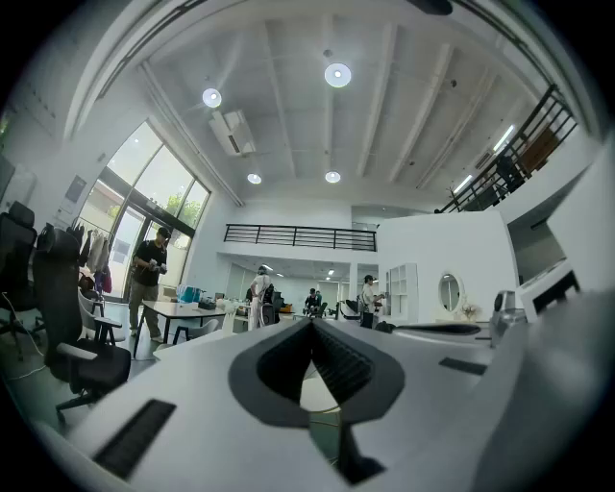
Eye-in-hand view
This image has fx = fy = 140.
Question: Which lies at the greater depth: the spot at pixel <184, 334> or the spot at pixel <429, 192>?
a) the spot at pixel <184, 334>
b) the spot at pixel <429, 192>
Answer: b) the spot at pixel <429, 192>

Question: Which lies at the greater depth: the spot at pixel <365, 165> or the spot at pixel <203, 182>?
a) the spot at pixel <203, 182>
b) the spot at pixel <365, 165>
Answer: b) the spot at pixel <365, 165>

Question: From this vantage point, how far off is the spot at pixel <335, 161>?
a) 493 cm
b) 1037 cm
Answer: a) 493 cm

